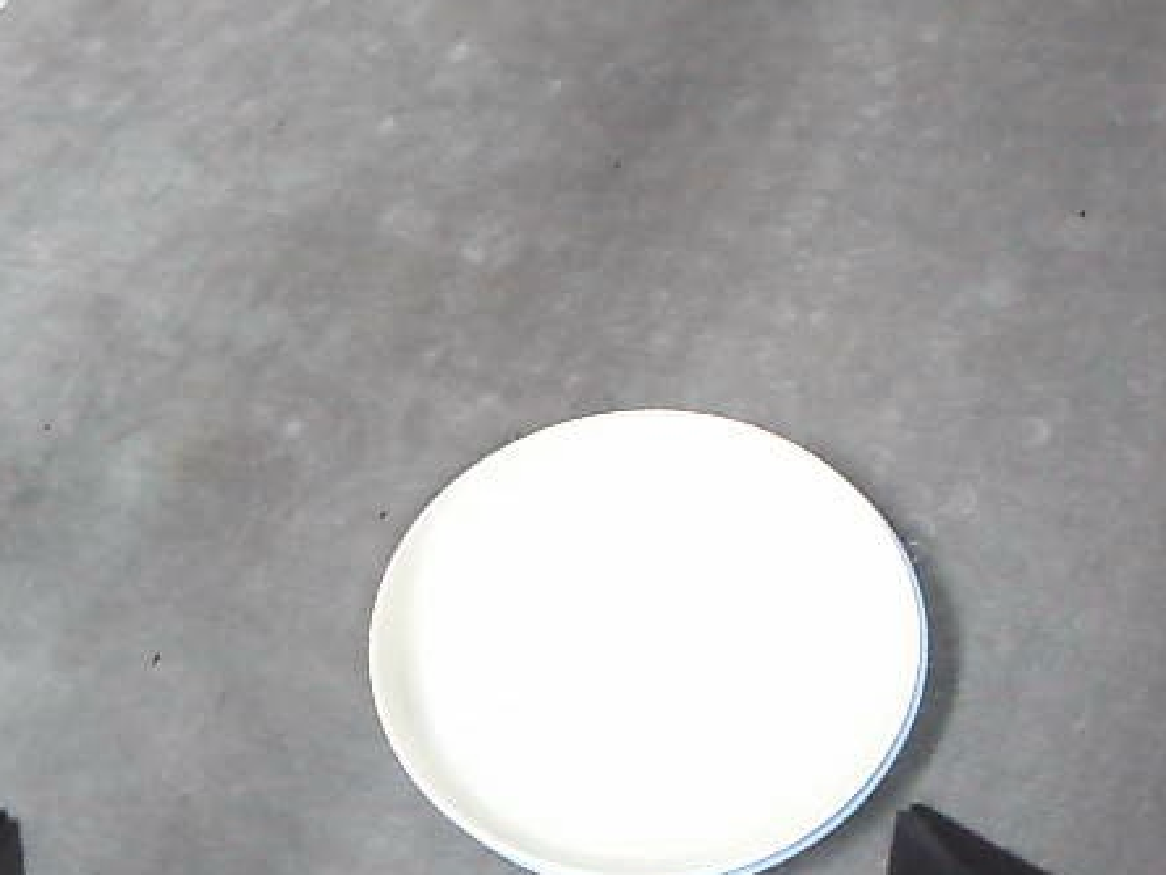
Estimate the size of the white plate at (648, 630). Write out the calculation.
True size ≈ 21.1 cm
Edge pixels: (409, 530), (887, 769)
Apparent size = √((887 - 409)² + (769 - 530)²) = 534 px
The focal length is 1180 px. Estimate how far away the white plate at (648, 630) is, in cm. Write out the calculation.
Distance from the camera = focal length × true size / apparent size = 1180 × 21.1 / 534 = 46.6 cm
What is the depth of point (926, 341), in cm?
50.9
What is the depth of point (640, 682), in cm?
45.4
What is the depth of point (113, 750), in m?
0.509
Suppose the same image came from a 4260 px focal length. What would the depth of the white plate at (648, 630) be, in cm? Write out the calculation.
Distance from the camera = focal length × true size / apparent size = 4260 × 21.1 / 534 = 168.3 cm
